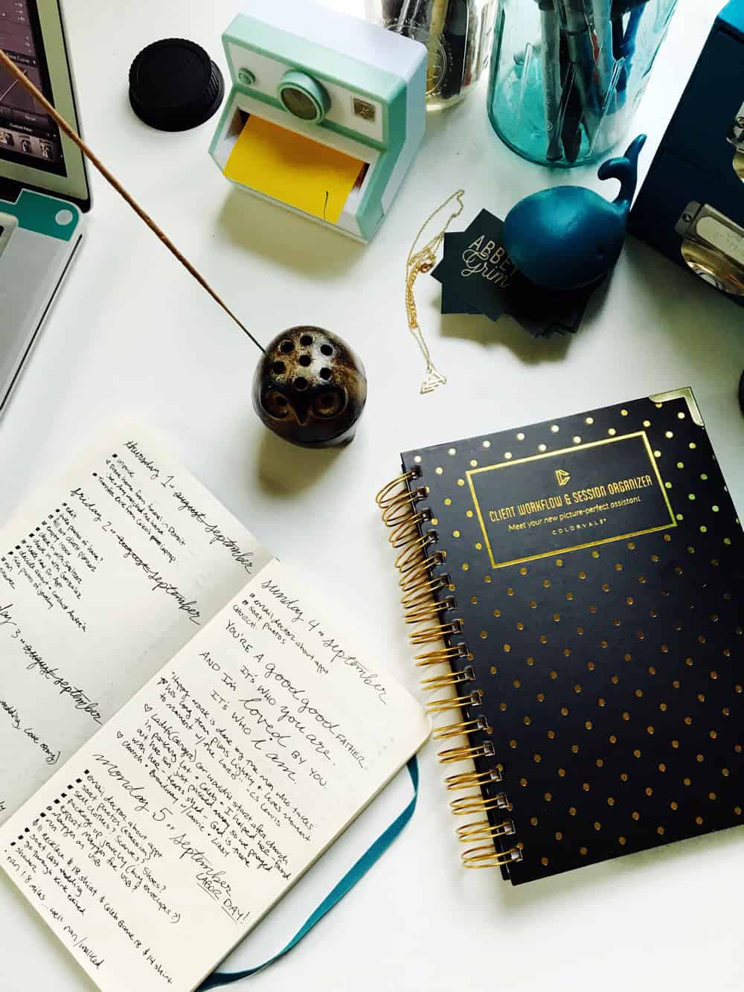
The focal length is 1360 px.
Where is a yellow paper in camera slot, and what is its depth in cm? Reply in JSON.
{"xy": [293, 169], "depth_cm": 78.7}
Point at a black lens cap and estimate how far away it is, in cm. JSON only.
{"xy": [175, 85], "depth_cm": 82.0}
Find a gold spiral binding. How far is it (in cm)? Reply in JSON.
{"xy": [445, 631], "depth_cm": 73.0}
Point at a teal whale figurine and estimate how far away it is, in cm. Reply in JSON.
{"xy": [571, 227], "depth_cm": 74.1}
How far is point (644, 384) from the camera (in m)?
0.77
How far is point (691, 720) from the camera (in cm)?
71.5
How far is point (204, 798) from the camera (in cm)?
71.9
